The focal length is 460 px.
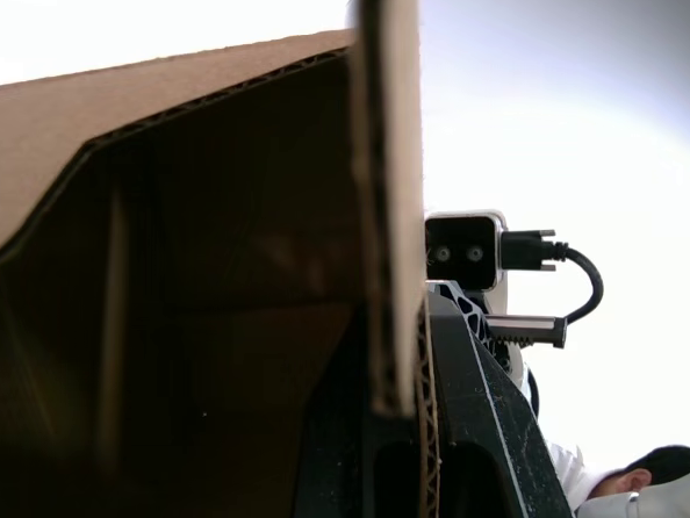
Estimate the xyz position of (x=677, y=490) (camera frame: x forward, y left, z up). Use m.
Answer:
(0.306, -0.236, -0.164)

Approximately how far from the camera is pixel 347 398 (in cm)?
6.6

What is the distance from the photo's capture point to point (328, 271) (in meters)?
0.14

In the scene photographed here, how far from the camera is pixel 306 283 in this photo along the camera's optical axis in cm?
13.8

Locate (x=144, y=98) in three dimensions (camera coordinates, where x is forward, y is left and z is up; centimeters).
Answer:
(5.7, 2.5, 2.0)

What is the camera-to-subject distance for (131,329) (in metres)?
0.14

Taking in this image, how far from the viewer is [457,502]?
6.0cm

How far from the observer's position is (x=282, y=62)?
2.39 inches

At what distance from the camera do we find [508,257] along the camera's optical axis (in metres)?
0.22

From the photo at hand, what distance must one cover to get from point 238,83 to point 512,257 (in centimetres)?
19.2

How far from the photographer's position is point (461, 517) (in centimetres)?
6.0

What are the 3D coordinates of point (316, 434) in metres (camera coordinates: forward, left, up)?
(0.062, 0.004, -0.024)

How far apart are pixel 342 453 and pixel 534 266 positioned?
19.2 cm

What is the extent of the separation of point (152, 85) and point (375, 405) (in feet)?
0.17

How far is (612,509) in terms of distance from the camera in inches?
13.00

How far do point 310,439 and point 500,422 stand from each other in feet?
0.09

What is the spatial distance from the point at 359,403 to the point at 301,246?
7.6 centimetres
